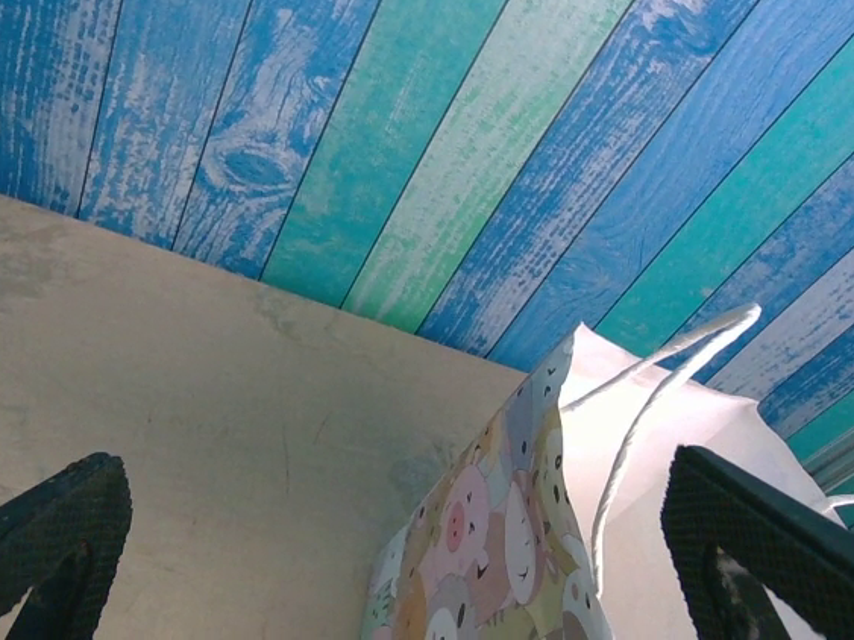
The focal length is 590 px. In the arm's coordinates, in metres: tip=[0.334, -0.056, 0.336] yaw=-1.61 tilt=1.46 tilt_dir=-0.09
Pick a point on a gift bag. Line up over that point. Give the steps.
Gift bag: at (489, 560)
Where the gripper would land: below the image
Offset right in the image ≈ 0.110 m
Offset up in the image ≈ 0.083 m
Image right, in the arm's axes = (cos(yaw), sin(yaw)) = (cos(-1.61), sin(-1.61)) = (-0.039, -0.999)
Image up, in the arm's axes = (-sin(yaw), cos(yaw)) = (0.999, -0.039)
Move = offset right · image right + offset up · image up = 0.110 · (-0.039, -0.999) + 0.083 · (0.999, -0.039) = (0.079, -0.113) m
Goal = tip + move = (0.334, -0.056) + (0.079, -0.113) = (0.413, -0.169) m
Distance to move = √(0.079² + (-0.113)²) = 0.138 m
Already lined up (within 0.02 m)? 0.138 ≥ 0.02, so no
